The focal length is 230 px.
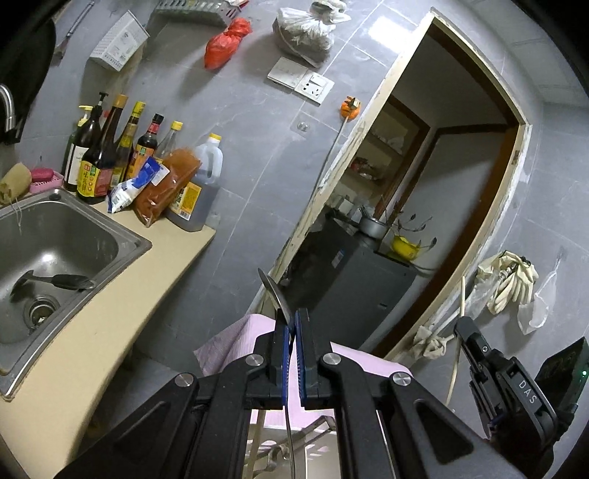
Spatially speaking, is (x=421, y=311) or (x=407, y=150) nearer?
(x=421, y=311)

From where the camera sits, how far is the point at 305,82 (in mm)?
482

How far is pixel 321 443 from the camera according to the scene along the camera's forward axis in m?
0.142

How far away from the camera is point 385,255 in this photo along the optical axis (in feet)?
3.726

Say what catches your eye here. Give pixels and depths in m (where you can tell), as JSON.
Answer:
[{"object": "beige counter", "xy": [110, 331], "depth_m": 0.206}, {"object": "dark spatula", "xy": [55, 282]}, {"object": "metal spoon", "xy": [273, 292]}, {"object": "steel sink", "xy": [121, 254], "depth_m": 0.326}, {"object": "pink cloth", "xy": [235, 341]}]

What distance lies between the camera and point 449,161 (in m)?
1.274

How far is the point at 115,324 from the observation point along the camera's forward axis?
0.721 ft

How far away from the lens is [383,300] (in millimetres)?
1241

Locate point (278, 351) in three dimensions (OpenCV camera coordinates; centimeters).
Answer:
(-0.5, 3.8, 8.5)

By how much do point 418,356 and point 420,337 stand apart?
0.291 ft

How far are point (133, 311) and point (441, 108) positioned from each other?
8.051 feet

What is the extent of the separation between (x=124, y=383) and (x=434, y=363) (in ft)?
4.513

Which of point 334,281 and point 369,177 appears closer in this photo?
point 334,281

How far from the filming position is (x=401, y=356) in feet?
2.975

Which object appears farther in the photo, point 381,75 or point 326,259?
point 326,259

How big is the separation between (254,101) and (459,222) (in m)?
1.235

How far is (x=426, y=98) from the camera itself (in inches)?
56.11

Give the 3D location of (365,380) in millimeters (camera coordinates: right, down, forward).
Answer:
(25, 42, 66)
